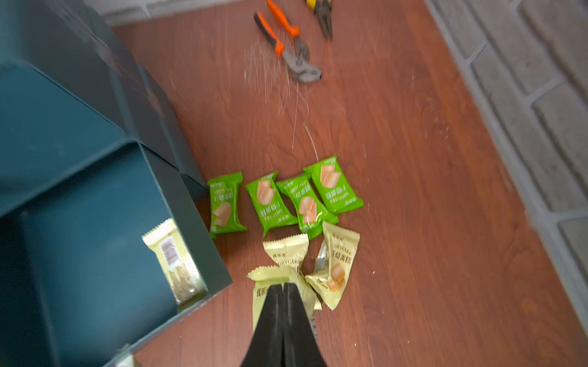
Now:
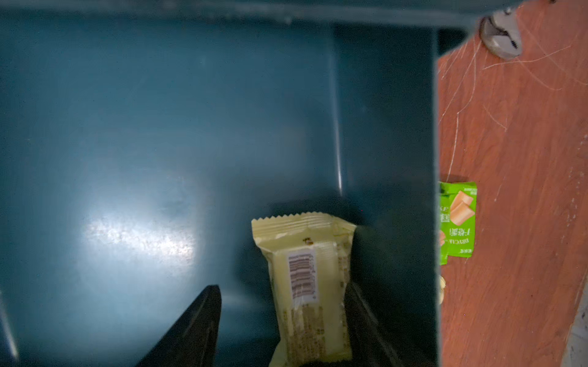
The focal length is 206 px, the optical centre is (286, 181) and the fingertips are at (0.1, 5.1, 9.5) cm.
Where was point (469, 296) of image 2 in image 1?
[390, 234]
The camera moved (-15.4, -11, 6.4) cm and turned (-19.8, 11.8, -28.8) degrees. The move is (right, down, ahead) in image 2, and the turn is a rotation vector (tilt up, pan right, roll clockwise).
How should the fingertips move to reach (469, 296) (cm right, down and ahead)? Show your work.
Match in image 1: (390, 234)
Lens distortion: small
Without the rotation = (390, 234) rotated by (19.8, -11.8, 28.8) degrees = (322, 192)
Shift in x = 322 - 469 = -147 px
Pixels from centre = 322 - 286 = 36 px
Depth = (focal length * move right - pixels from centre * move ahead) / shift = (206 * (-15.4) - 36 * 6.4) / (-147) = (-3172.4 - 230.4) / (-147) = -3402.8 / (-147) = 23.1 cm
Right of the camera ≈ 20.6 cm
Down from the camera ≈ 12.1 cm
From the fingertips = (right, down, depth) - fingertips = (20.6, 12.1, 23.1) - (0.1, 5.1, 9.5) = (20.5, 7.0, 13.6) cm
Between the fingers? no
